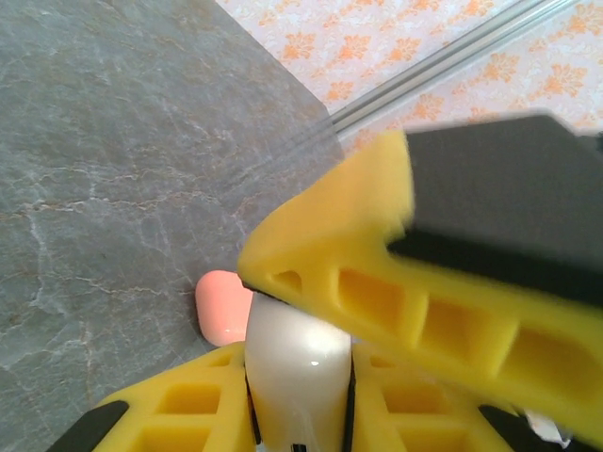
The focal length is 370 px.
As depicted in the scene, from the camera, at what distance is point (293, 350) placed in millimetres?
65

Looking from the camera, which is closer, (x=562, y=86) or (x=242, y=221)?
(x=242, y=221)

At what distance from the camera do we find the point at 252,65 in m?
0.45

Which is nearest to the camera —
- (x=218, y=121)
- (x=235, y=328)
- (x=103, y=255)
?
(x=103, y=255)

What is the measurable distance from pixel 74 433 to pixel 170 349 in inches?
5.58

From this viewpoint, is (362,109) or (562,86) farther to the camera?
(362,109)

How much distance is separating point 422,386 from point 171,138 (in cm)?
24.0

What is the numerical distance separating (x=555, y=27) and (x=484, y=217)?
71.5 cm

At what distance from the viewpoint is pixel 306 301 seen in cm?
6.3

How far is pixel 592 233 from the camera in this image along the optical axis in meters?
0.04

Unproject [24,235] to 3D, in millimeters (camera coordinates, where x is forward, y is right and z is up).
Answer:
(152, -113, -4)

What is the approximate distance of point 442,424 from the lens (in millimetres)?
58

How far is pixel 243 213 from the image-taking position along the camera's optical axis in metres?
0.30

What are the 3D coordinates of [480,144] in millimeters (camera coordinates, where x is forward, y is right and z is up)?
(54, 27, 12)

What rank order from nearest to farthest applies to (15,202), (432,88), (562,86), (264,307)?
(264,307) < (15,202) < (562,86) < (432,88)

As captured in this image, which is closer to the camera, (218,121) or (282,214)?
(282,214)

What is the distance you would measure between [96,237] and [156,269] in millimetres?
36

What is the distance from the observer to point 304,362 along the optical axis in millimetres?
64

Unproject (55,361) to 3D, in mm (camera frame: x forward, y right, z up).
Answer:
(143, -94, -52)

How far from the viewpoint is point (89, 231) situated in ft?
0.58

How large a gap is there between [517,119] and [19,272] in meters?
0.17

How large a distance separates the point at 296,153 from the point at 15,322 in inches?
14.08

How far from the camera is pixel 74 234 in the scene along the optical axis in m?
0.17
